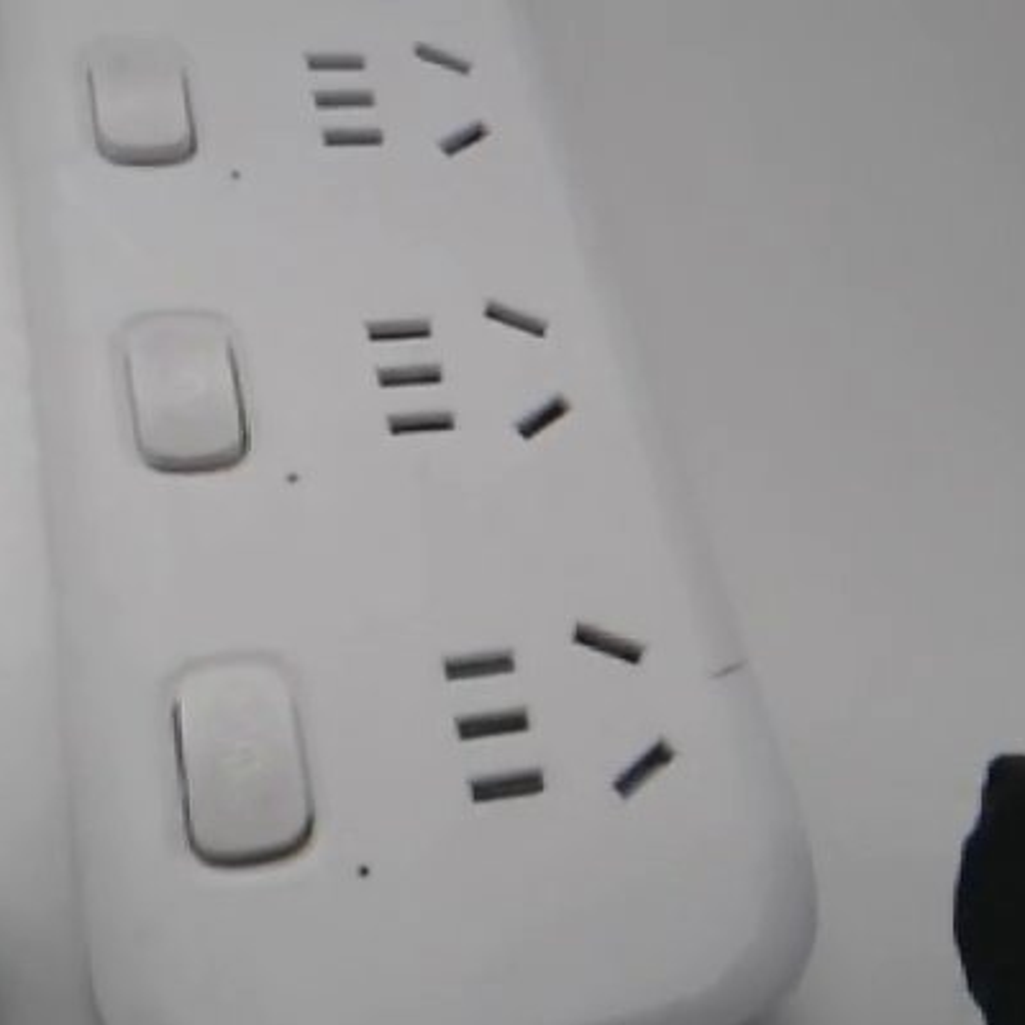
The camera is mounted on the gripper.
What would you say the width of the switch at pixel 247,800 is (metres)? Digits only.
=> 0.011
How long is the switch at pixel 247,800 at its longest point (metres)? Digits only.
=> 0.019
If I'm looking through this camera, how far away is the power strip (metres)? Digits only.
=> 0.119
Need depth of the switch at pixel 247,800 from the camera. Report lengths in metres. Digits only.
=> 0.117
